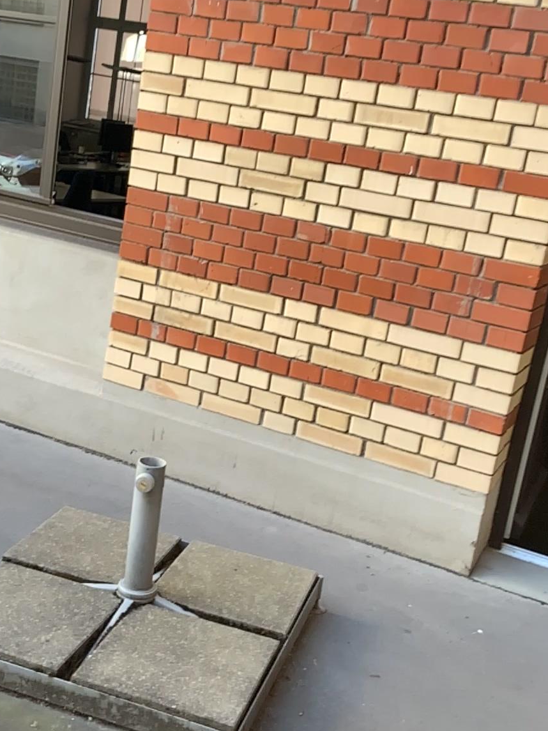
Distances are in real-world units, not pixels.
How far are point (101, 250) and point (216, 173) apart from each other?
656 millimetres

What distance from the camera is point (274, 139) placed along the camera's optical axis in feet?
11.7

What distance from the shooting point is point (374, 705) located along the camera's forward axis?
262cm

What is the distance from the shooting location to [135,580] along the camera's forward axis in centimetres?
276

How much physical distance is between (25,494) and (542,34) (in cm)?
225

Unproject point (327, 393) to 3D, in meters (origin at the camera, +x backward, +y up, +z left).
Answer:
(-3.63, -0.10, -0.19)

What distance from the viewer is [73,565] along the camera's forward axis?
2809 millimetres

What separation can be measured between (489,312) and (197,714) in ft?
5.47

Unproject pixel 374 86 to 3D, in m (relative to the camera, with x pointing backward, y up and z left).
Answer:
(-3.39, 0.91, -0.33)

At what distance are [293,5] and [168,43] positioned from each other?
503 millimetres

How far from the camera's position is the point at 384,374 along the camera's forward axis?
11.6 feet

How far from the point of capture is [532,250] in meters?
3.27

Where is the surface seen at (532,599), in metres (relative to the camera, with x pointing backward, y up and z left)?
(-3.42, -0.78, -0.86)

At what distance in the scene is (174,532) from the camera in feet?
11.5

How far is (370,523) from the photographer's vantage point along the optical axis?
11.9 ft

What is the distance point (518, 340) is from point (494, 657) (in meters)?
1.00

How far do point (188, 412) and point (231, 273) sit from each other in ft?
1.84

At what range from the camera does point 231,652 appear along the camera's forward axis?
255 cm
